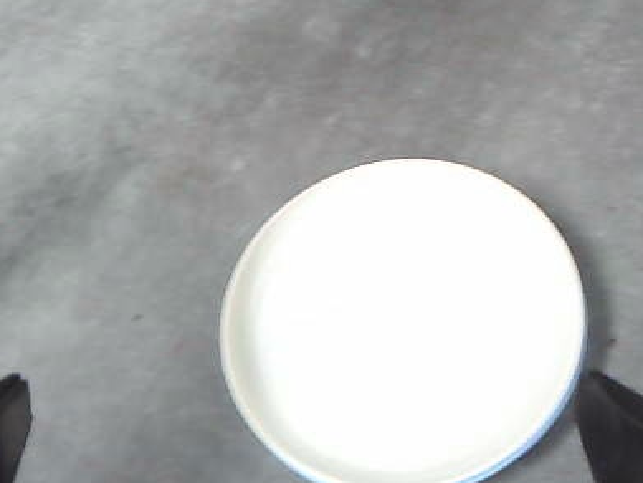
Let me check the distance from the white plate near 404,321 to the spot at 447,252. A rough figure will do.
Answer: 2 inches
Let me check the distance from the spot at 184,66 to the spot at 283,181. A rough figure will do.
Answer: 7 inches
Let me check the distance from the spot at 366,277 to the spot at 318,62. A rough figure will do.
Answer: 8 inches
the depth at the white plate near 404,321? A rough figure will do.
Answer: 18 inches
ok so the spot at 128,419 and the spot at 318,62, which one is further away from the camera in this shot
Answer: The spot at 318,62
